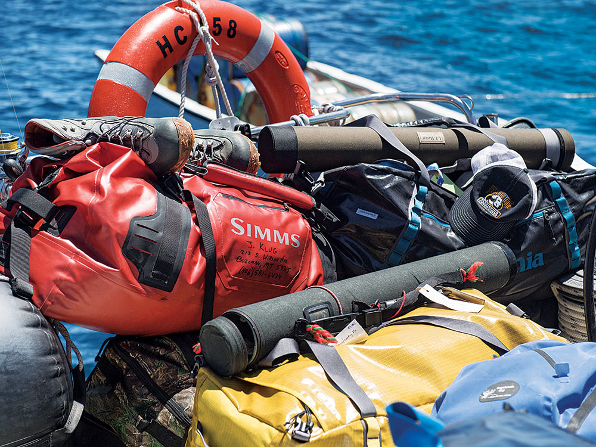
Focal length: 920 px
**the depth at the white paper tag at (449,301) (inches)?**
The camera is 69.0 in from the white paper tag at (449,301).

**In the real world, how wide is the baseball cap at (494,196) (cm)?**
Somewhere near 14.5 cm.

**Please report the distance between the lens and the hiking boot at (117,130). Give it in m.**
Close to 1.806 m.

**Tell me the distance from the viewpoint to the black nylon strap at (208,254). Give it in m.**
I'd say 1.716 m.

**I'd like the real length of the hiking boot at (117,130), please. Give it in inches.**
It comes to about 12.8 in.

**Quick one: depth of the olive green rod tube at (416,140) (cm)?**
Roughly 215.6 cm.

